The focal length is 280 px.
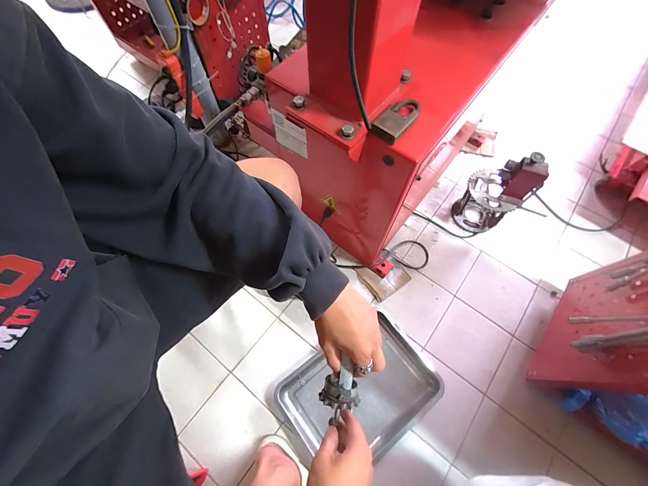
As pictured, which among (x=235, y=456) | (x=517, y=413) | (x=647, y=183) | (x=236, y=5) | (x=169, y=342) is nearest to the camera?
(x=169, y=342)

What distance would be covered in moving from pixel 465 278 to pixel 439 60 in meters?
0.659

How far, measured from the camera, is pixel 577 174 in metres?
1.236

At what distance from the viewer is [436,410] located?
2.604 feet

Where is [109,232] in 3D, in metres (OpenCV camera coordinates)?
(-0.249, -0.012, 0.323)

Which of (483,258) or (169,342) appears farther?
(483,258)

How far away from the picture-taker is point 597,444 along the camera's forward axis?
0.731m

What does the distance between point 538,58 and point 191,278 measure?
1.318 m

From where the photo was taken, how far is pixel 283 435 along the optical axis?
2.475 ft

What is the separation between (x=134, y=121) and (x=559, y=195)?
1.434m

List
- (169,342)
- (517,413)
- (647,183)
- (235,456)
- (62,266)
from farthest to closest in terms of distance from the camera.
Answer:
(647,183), (517,413), (235,456), (169,342), (62,266)

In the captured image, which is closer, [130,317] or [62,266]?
[62,266]

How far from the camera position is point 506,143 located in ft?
4.275

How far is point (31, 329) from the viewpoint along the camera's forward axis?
0.834ft

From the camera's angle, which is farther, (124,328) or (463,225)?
(463,225)

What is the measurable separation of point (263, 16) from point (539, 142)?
133.9 centimetres

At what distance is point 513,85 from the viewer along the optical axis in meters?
1.081

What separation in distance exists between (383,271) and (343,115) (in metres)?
0.566

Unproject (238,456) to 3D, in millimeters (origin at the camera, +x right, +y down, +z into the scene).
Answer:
(-224, 559, 727)

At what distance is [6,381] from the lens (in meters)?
0.241

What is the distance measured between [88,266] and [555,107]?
5.377 ft

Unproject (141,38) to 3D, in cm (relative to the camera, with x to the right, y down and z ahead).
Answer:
(-98.5, -110.6, 150.1)

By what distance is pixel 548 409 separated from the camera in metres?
0.803
